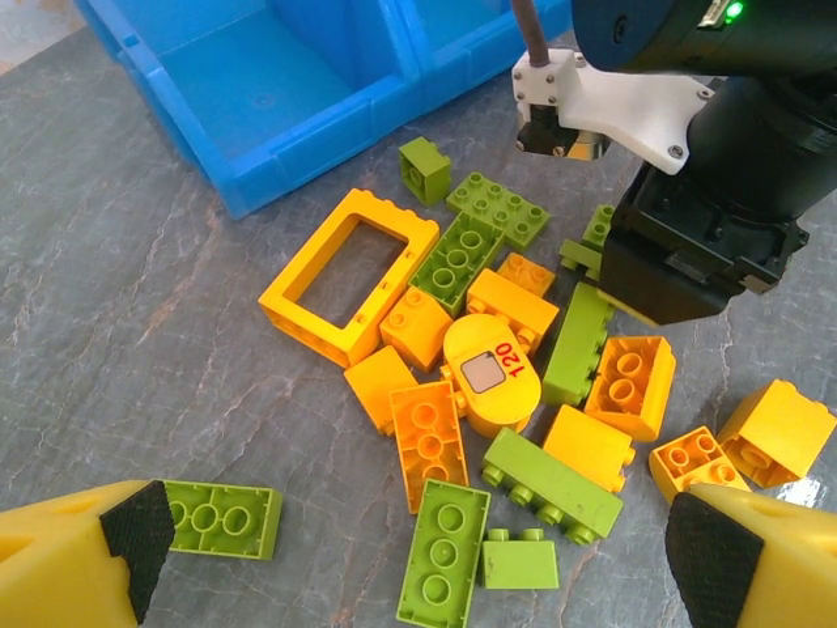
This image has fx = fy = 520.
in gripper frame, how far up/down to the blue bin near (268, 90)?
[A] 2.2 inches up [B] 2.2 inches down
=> A
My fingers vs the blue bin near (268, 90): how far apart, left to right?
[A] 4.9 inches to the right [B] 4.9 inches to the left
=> B
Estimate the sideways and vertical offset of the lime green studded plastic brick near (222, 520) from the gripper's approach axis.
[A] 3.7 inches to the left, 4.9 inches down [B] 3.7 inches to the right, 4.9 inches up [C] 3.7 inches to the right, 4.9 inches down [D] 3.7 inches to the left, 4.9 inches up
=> A
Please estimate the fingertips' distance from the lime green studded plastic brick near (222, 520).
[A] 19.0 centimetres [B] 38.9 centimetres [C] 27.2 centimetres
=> A
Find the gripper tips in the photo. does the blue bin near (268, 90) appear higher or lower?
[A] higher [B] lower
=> A
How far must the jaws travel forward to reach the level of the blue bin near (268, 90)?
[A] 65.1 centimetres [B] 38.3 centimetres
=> B
